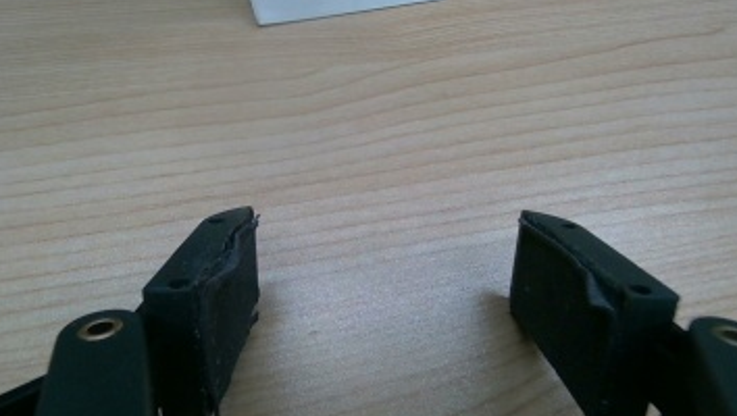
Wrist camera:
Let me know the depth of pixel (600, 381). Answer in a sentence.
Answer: In this image, the depth of pixel (600, 381) is roughly 2.8 inches.
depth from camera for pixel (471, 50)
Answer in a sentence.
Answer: The camera's distance to pixel (471, 50) comes out to 6.6 inches.
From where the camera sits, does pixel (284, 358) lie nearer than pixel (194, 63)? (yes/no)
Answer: yes
